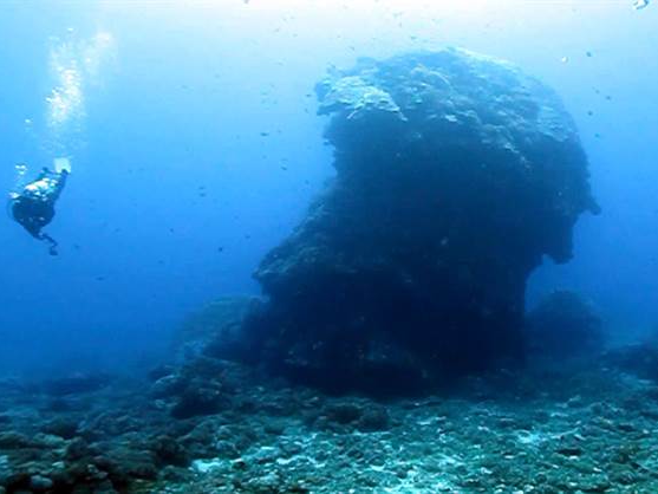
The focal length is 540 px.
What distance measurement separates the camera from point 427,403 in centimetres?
1385

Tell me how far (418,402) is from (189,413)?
5.94 metres

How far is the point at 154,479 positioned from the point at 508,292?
44.7ft

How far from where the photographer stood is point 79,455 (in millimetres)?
8416

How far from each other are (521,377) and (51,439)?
12.9 m

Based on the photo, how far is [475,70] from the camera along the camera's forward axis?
21721 mm

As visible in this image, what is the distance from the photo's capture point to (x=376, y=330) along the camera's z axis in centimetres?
1674

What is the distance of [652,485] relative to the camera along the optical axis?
26.9 feet

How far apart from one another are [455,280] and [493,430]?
6538 millimetres

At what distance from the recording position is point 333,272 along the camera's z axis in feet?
55.9

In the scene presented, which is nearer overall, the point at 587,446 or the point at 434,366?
the point at 587,446

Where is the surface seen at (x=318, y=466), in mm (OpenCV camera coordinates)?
(-183, 3799, 9288)

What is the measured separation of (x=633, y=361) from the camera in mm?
18886

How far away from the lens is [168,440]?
9.59m

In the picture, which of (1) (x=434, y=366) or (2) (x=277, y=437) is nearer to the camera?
(2) (x=277, y=437)

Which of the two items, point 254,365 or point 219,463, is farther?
point 254,365

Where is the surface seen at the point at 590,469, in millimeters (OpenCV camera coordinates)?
(4290, 3659, 8827)

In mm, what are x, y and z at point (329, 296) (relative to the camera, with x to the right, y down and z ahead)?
(2, 1586, 17313)

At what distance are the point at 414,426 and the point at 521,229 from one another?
9.91 meters

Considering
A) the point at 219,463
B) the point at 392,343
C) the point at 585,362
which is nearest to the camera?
the point at 219,463

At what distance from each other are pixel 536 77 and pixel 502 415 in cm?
1751

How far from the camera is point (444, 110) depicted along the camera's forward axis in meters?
17.8

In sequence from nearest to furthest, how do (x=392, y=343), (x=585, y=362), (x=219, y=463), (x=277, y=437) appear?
(x=219, y=463), (x=277, y=437), (x=392, y=343), (x=585, y=362)
